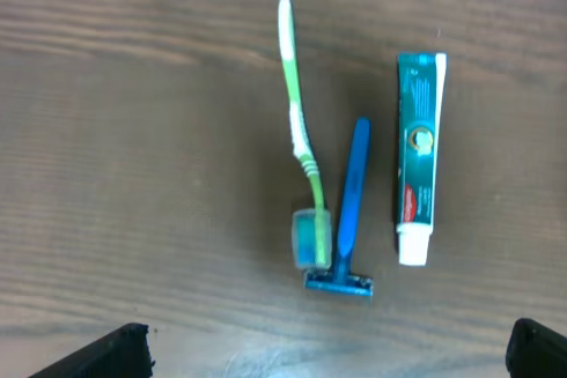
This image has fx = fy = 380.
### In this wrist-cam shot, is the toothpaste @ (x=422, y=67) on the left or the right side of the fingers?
right

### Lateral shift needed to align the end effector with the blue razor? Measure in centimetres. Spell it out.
one centimetre right

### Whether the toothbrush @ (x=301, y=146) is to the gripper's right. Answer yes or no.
no

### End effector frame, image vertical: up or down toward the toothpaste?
up

